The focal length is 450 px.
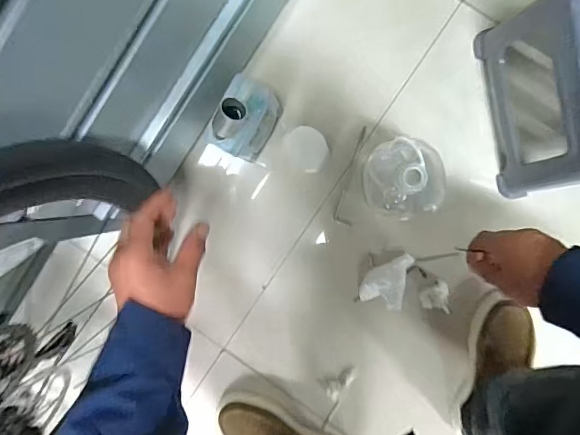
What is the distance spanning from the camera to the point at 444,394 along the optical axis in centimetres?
82.2

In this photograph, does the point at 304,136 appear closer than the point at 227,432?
Yes

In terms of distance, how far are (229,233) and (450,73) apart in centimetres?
49.8

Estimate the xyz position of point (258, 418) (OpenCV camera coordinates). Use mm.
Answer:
(-56, 365, 808)

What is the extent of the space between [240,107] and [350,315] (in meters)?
0.443

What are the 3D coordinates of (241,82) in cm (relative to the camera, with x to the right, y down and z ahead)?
(-7.2, -19.9, 65.4)

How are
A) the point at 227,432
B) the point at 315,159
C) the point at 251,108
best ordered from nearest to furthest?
the point at 251,108, the point at 315,159, the point at 227,432

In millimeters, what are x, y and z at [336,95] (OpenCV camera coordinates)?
(88, -232, 844)

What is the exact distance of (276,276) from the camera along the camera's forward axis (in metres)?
0.848

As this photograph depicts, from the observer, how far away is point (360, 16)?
2.612 feet

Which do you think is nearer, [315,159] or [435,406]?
[315,159]

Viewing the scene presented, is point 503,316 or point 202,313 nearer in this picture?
point 503,316

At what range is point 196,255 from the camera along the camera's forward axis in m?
0.450

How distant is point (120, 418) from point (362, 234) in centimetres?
54.9

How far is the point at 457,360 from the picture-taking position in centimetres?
81.7

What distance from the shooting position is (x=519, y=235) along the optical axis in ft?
1.649

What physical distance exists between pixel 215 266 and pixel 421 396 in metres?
0.462

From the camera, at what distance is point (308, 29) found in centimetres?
80.7

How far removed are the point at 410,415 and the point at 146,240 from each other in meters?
0.636

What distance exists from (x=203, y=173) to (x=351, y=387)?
49.5cm

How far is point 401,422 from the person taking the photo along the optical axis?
2.717 feet

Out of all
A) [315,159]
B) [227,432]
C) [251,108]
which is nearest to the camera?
[251,108]

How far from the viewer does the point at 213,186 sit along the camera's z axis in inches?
34.80
